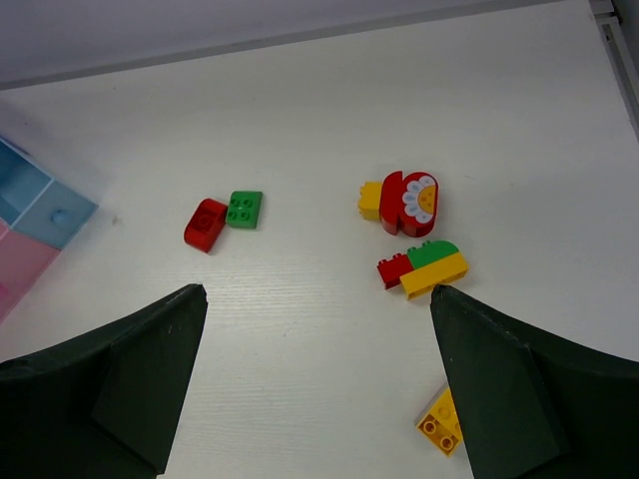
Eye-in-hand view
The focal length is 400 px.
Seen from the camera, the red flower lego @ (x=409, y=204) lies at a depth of 15.9 in.
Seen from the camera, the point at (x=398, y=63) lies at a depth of 20.1 in.
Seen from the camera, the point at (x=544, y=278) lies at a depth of 15.1 in.
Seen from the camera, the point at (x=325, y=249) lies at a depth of 17.2 in.
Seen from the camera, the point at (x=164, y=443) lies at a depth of 4.4 in.
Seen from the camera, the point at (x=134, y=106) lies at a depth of 22.5 in.
